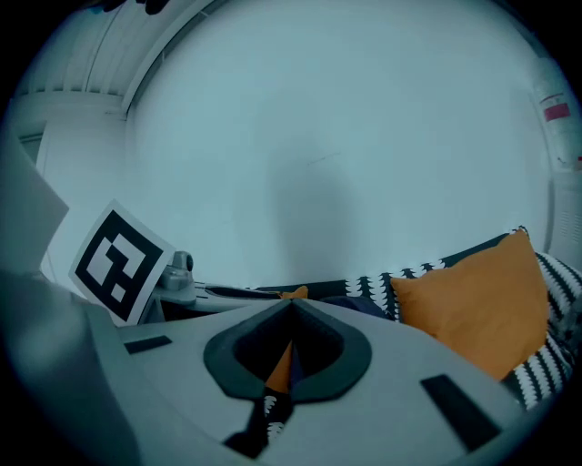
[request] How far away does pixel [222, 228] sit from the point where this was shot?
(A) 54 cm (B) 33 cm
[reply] (A) 54 cm
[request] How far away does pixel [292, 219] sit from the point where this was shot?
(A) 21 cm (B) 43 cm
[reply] (B) 43 cm
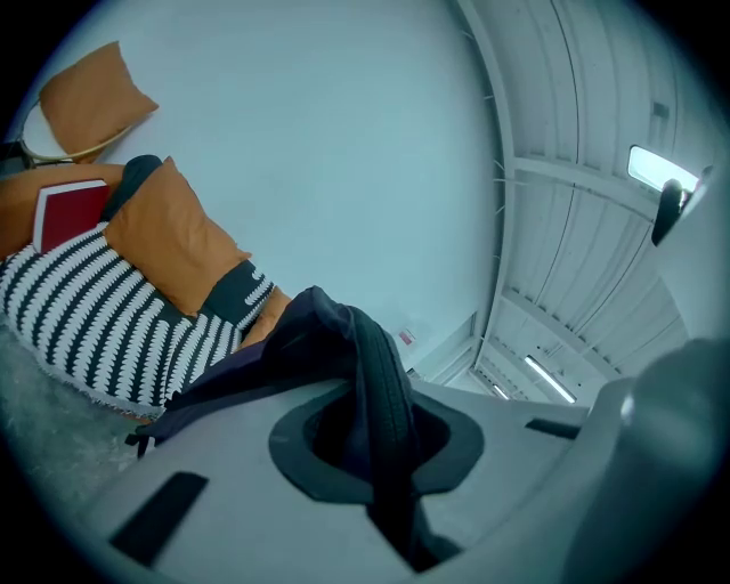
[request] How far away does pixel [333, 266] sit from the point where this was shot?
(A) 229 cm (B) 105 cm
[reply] (B) 105 cm
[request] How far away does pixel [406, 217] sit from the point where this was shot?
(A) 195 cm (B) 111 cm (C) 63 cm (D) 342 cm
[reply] (B) 111 cm
